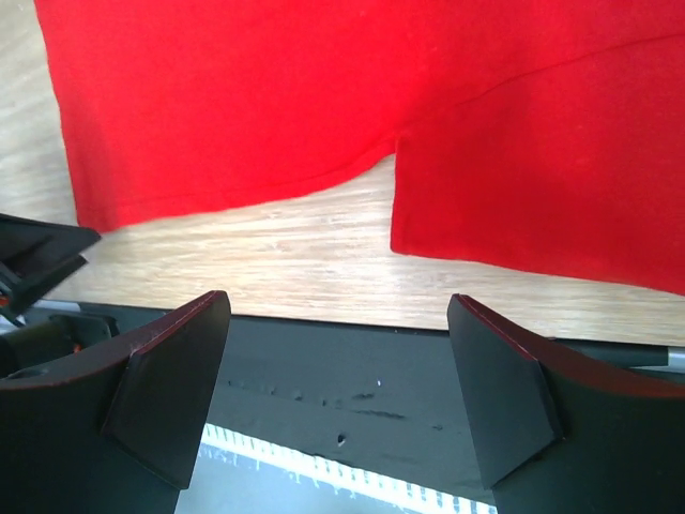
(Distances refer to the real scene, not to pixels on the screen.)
- need distance pixel (665, 91) to pixel (559, 107)
Tell me briefly.
- Looks like 1.5 in.
- need distance pixel (311, 32) to pixel (301, 440)
Tell me briefly.
- Looks like 11.1 in.
- need distance pixel (638, 122) to pixel (391, 89)
Tell me briefly.
- Looks like 4.6 in.
- Could you estimate how far pixel (481, 187) is from the camera? Answer in a sentence.
- The depth is 8.4 in.
- Of pixel (311, 32) and pixel (559, 107), which one is farther from the camera? Answer in a sentence.
- Pixel (311, 32) lies farther out.
- Next: depth of pixel (391, 89) minus depth of pixel (638, 122). Tell me briefly.
- Approximately 2.1 in.
- Estimate the camera's range to pixel (665, 91). Tell me briefly.
- Estimated at 6.6 in.
